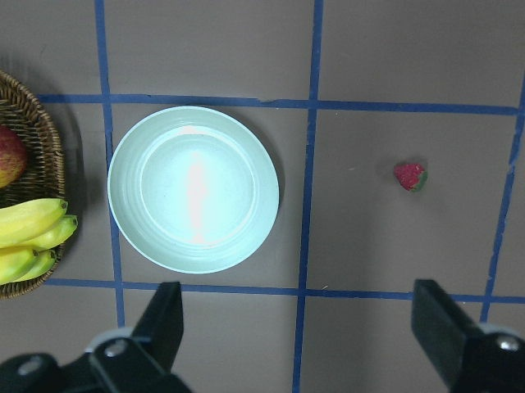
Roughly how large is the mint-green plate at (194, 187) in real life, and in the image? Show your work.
Actual size ≈ 19.7 cm
Edges: (108, 189), (278, 189)
Size in the image = 278 - 108 = 170 px
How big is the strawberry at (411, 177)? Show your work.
Actual size ≈ 3.2 cm
Edges: (396, 177), (426, 177)
Size in the image = 426 - 396 = 30 px
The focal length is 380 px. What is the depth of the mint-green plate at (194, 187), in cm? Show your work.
Depth = focal length * actual size / size in the image = 380 * 19.7 / 170 = 44.0 cm
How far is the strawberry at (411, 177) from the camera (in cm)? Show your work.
Depth = focal length * actual size / size in the image = 380 * 3.2 / 30 = 40.5 cm
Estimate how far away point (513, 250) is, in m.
0.477
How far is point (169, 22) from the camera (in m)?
0.423
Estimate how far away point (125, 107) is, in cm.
44.5
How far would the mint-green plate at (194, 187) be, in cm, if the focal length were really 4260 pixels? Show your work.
Depth = focal length * actual size / size in the image = 4260 * 19.7 / 170 = 493.7 cm
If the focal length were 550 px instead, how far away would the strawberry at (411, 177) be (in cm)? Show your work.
Depth = focal length * actual size / size in the image = 550 * 3.2 / 30 = 58.7 cm
